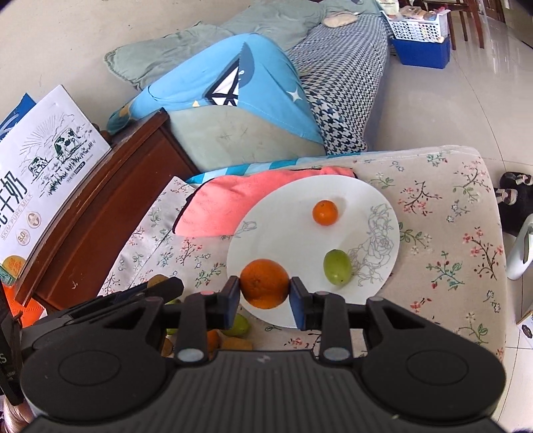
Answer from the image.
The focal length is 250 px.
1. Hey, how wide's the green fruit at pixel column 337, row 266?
Around 29 millimeters, I'd say.
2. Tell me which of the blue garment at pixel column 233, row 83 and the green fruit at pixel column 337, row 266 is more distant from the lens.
Looks like the blue garment.
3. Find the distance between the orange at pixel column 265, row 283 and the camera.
Maybe 133 millimeters.
